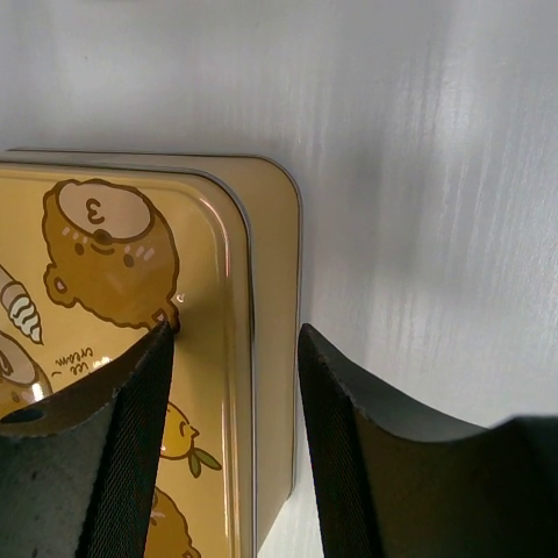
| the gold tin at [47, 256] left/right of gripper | left |
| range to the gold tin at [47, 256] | 167 mm |
